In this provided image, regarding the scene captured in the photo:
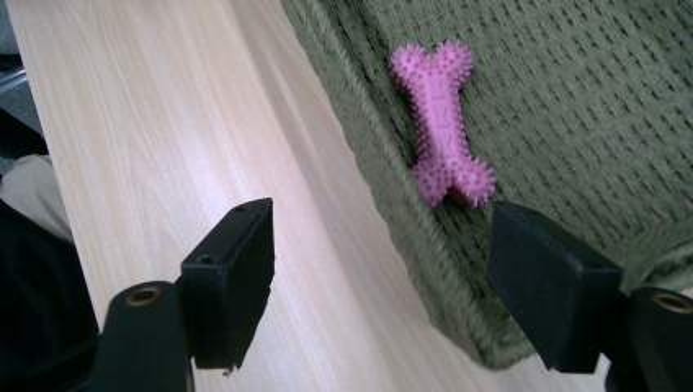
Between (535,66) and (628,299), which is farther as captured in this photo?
(535,66)

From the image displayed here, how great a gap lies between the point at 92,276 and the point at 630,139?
40.5 centimetres

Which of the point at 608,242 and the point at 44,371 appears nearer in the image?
the point at 608,242

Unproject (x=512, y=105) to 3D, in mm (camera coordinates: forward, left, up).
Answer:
(258, -121, 66)

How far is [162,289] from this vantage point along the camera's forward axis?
67mm

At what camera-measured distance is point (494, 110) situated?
0.853 ft

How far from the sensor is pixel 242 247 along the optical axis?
76 millimetres

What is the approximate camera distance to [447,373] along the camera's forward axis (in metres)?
0.228

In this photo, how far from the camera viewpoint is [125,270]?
0.883 feet

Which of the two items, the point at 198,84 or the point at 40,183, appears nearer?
the point at 198,84

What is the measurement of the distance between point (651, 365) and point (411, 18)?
28.5cm

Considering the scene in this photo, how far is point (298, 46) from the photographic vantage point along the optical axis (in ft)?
0.965

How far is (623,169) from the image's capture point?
23.9 cm

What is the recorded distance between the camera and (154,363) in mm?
50

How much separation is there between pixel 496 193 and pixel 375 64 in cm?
13.4

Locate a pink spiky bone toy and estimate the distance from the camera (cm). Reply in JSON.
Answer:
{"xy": [442, 123], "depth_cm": 23.0}

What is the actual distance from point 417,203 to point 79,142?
1.005ft

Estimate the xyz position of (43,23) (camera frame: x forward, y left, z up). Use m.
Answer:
(0.334, 0.286, 0.163)
